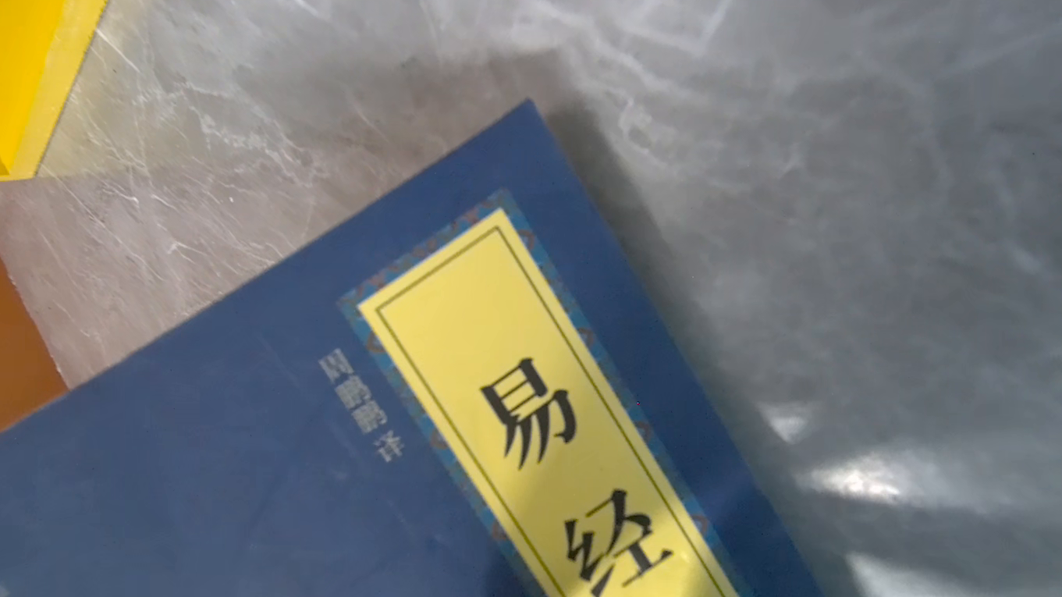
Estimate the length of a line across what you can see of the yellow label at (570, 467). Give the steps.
Real size ≈ 2.9 cm
Endpoints: (494, 514), (635, 428)
Size in pixels = √((635 − 494)² + (514 − 428)²) = 165 px
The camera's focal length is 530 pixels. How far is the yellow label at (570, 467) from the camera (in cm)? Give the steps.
Depth = focal length × real size / size in pixels = 530 × 2.9 / 165 = 9.3 cm
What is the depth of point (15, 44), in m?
0.243
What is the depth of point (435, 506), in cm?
9.2
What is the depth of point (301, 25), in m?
0.138
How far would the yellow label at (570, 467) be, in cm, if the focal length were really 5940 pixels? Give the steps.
Depth = focal length × real size / size in pixels = 5940 × 2.9 / 165 = 104.4 cm
